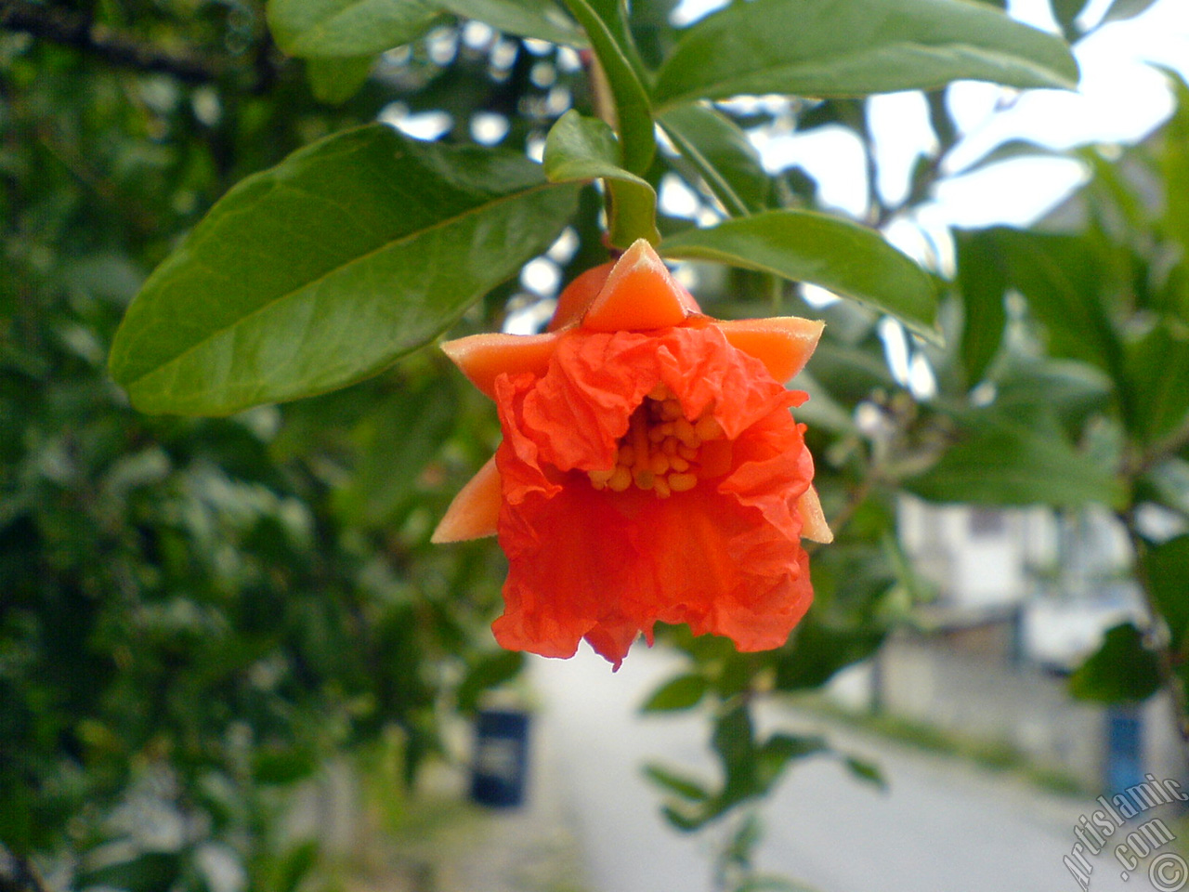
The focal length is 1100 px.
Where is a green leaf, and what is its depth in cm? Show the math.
Location: (332, 270)
Edge pixels: (114, 370), (574, 188)
Span in pixels = sqrt((574 - 114)**2 + (370 - 188)**2) = 495 px
True span ~ 5.8 cm
Depth = focal length * true span / span in pixels = 1100 * 5.8 / 495 = 12.9 cm
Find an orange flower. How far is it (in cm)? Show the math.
Location: (645, 468)
Edge pixels: (620, 258), (648, 636)
Span in pixels = sqrt((648 - 620)**2 + (636 - 258)**2) = 379 px
True span ~ 4.4 cm
Depth = focal length * true span / span in pixels = 1100 * 4.4 / 379 = 12.8 cm
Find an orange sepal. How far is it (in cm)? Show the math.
Location: (500, 356)
Edge pixels: (452, 360), (553, 349)
Span in pixels = sqrt((553 - 452)**2 + (360 - 349)**2) = 102 px
True span ~ 1.2 cm
Depth = focal length * true span / span in pixels = 1100 * 1.2 / 102 = 12.9 cm
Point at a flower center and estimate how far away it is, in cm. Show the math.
Location: (666, 449)
Edge pixels: (587, 475), (722, 431)
Span in pixels = sqrt((722 - 587)**2 + (475 - 431)**2) = 142 px
True span ~ 1.7 cm
Depth = focal length * true span / span in pixels = 1100 * 1.7 / 142 = 13.2 cm
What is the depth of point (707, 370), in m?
0.122
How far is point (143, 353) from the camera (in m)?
0.128
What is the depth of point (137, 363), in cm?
12.8
